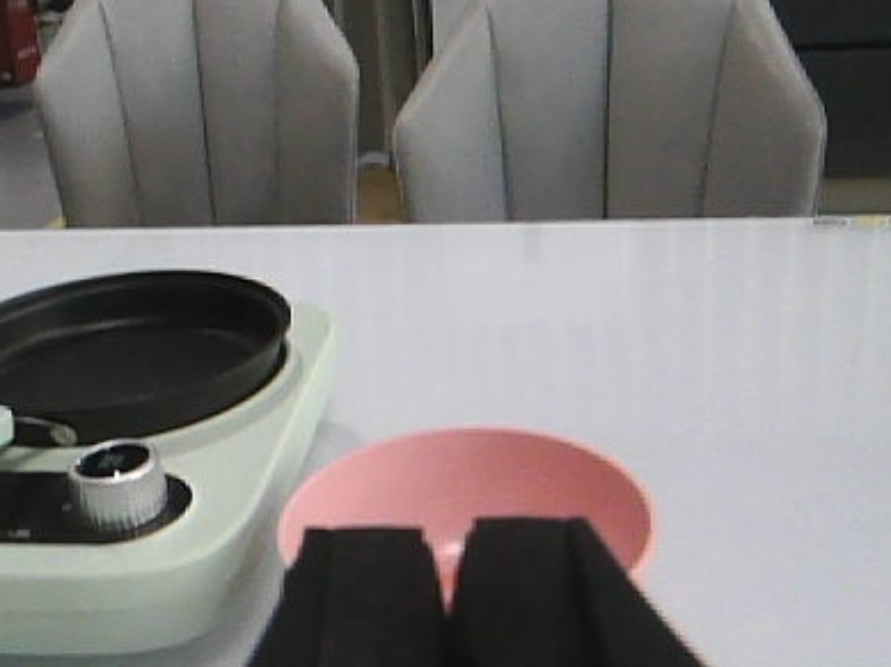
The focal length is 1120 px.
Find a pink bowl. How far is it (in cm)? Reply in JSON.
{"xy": [436, 482], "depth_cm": 44.9}
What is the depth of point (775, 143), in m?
1.216
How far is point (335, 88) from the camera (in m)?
1.704
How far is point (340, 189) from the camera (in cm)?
174.9
